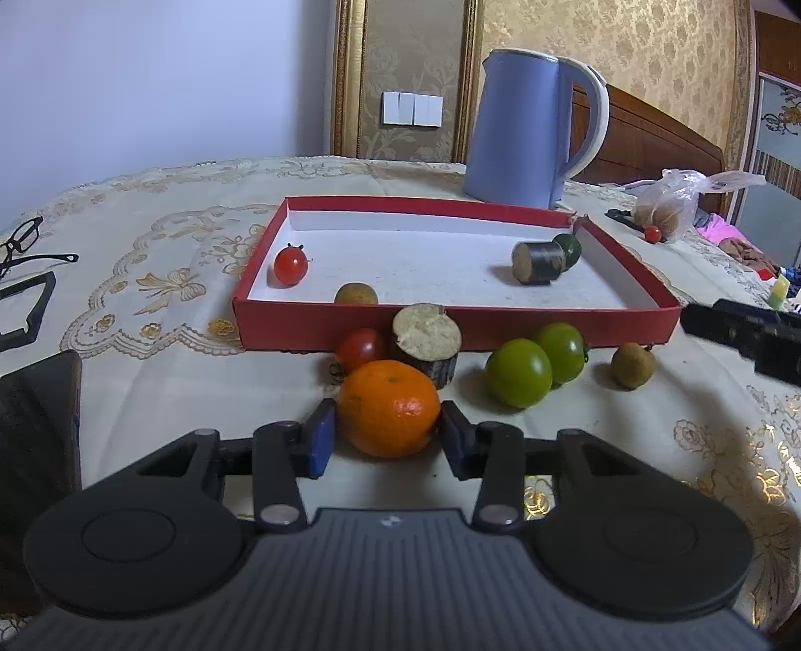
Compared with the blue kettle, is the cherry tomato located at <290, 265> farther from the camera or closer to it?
closer

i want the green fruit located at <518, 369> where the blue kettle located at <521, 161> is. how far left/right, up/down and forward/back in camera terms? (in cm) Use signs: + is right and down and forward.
[11.4, -23.3, 27.6]

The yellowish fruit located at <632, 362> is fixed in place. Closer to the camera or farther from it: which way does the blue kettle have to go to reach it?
closer

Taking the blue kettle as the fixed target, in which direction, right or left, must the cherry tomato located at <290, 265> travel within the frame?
right

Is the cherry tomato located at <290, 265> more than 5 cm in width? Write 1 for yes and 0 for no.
0

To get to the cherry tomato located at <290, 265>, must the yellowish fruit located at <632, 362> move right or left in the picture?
left

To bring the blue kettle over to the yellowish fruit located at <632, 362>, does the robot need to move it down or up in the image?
down

